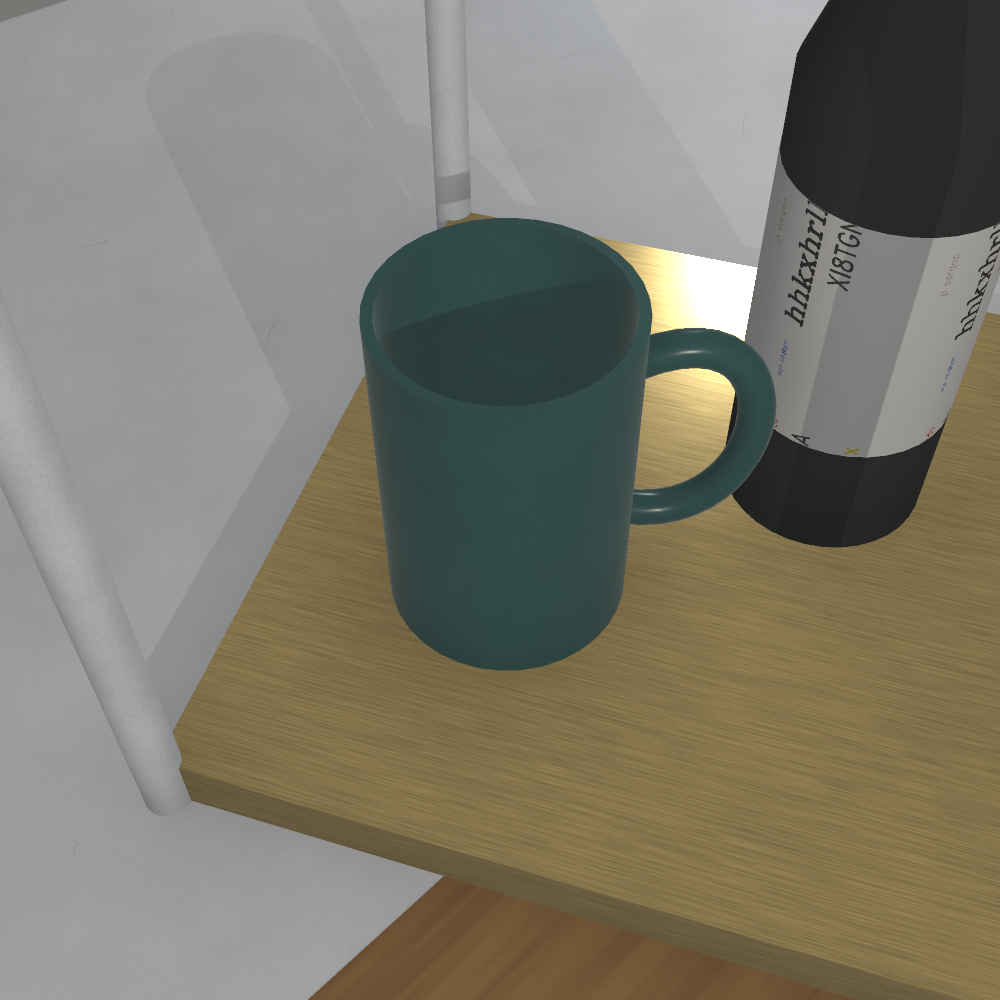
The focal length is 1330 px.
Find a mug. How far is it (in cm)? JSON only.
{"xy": [530, 478], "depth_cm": 30.3}
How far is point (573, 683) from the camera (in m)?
0.36
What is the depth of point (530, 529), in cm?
31.8
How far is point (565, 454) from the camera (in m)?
0.30
